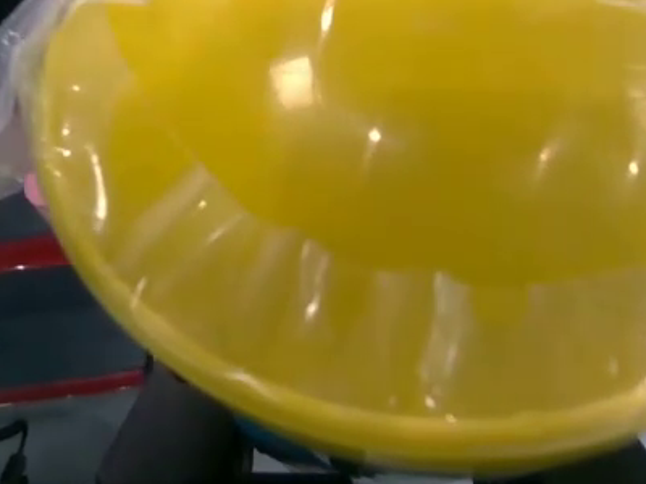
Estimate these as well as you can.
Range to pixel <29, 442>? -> 97.8 cm
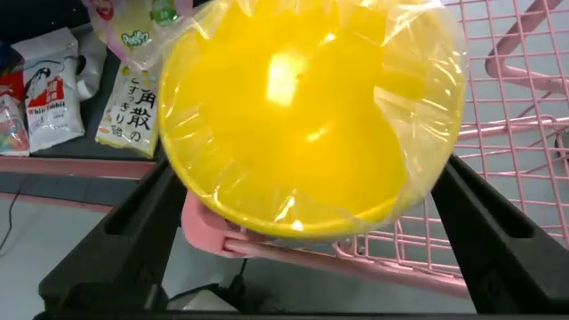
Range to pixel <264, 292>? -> 88.1 cm
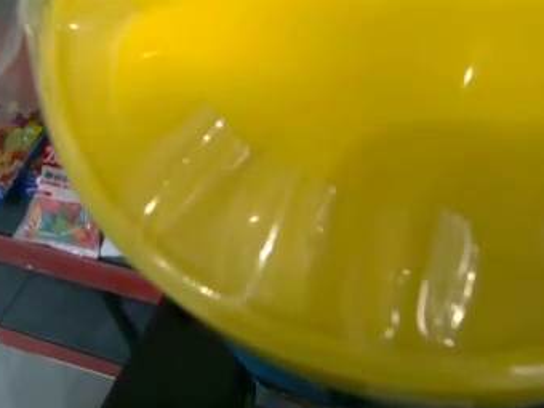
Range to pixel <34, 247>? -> 76.7 cm
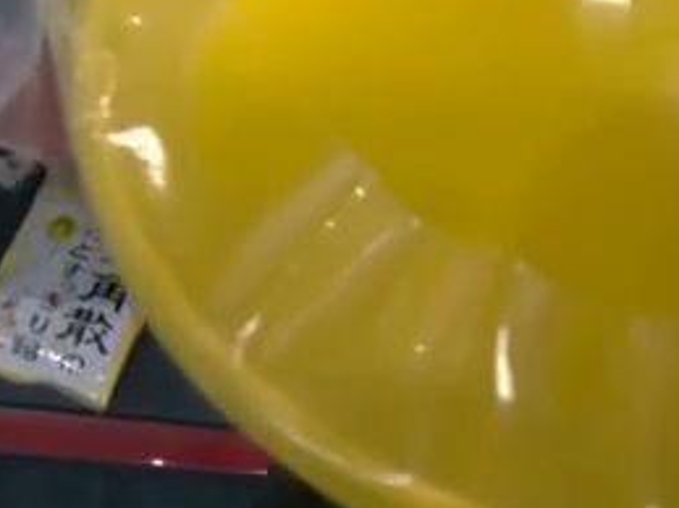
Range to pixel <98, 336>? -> 76.9 cm
